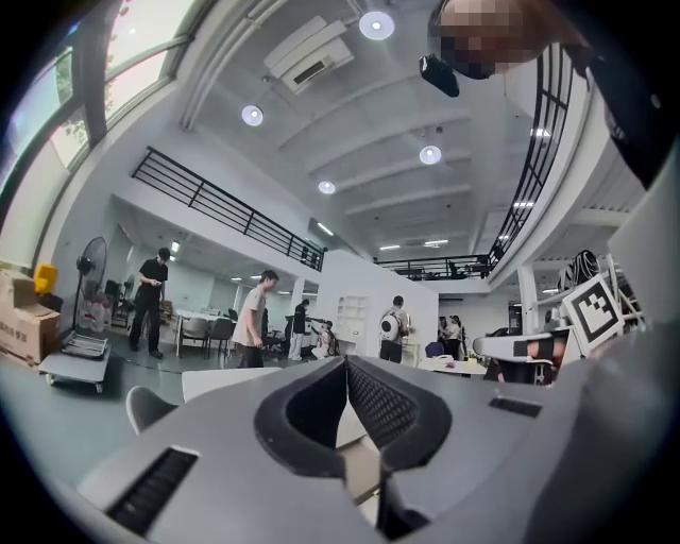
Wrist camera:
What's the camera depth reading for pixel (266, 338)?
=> 3.35 meters
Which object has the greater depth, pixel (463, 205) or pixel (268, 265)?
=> pixel (463, 205)
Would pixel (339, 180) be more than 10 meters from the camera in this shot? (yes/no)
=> no
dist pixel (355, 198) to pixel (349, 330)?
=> 5.15 meters
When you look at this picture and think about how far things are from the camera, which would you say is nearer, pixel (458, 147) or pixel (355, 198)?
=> pixel (458, 147)
